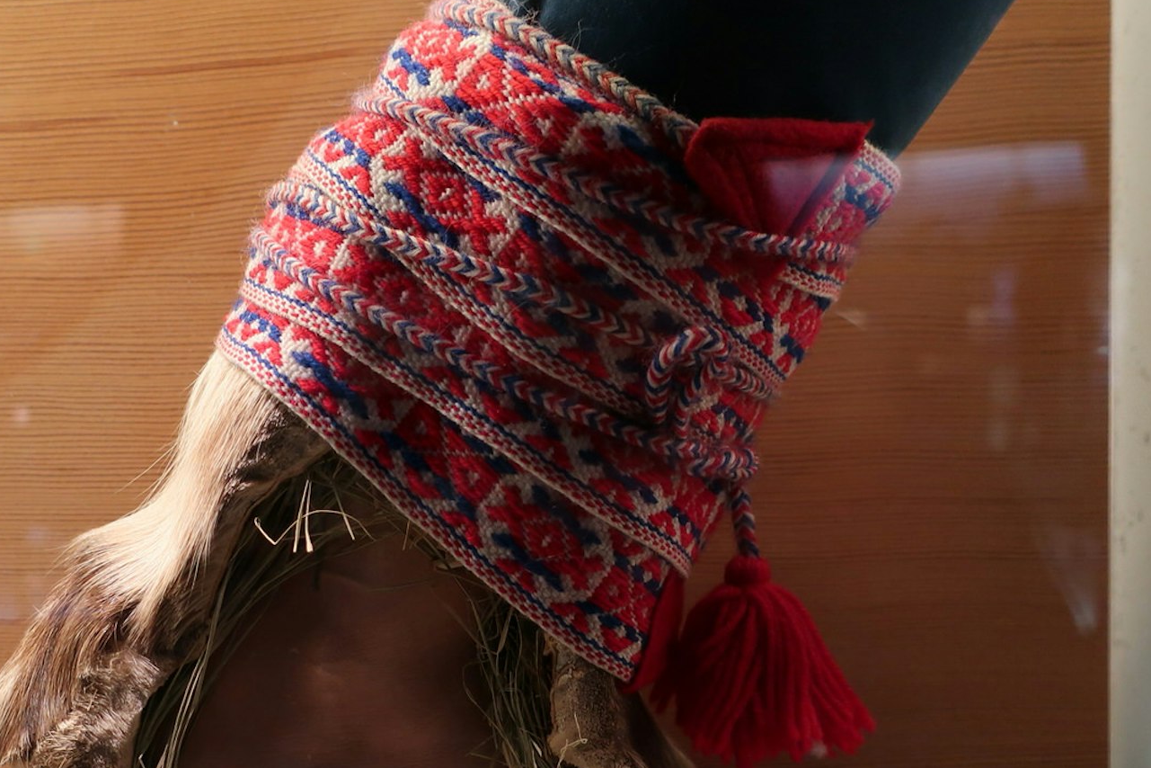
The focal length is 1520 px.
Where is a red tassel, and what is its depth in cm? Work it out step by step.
Location: (758, 675)
Opposite edges: (695, 606), (828, 752)
Span in the image = √((828 - 695)² + (752 - 606)²) = 197 px
Actual span ≈ 7.2 cm
Distance = focal length × actual span / span in the image = 1520 × 7.2 / 197 = 55.6 cm
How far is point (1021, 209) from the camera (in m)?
0.671
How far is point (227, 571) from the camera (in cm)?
53.3
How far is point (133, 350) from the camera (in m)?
0.669
